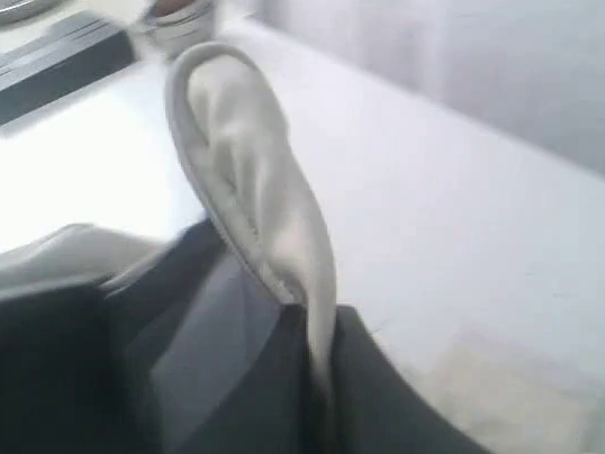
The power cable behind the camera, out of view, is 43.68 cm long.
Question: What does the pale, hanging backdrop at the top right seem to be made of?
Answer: Thin fabric

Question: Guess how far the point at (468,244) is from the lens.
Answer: approx. 53.1cm

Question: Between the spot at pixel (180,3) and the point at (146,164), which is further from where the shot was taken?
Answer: the spot at pixel (180,3)

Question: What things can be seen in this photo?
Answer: There is a pale curved strip, some dark objects, a beige patch, and a white surface with a pale backdrop behind it.

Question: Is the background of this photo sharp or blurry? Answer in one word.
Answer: Blurry

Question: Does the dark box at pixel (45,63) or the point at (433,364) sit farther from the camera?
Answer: the dark box at pixel (45,63)

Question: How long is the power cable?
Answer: The power cable is 43.68 cm long.

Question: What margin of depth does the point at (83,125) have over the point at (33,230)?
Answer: approx. 17.8cm

